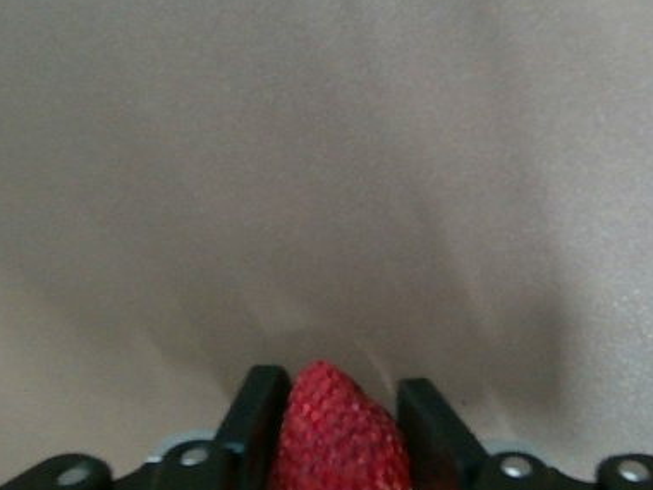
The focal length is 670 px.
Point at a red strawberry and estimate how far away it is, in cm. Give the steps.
Position in the image: (335, 461)
Edge pixels: (274, 459), (409, 459)
Size in the image = 409 − 274 = 135 px
Physical size ≈ 2.8 cm
Depth = focal length × physical size ÷ size in the image = 670 × 2.8 ÷ 135 = 13.9 cm
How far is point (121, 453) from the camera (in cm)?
16.0
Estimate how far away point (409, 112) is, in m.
0.142
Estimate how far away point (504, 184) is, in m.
0.140
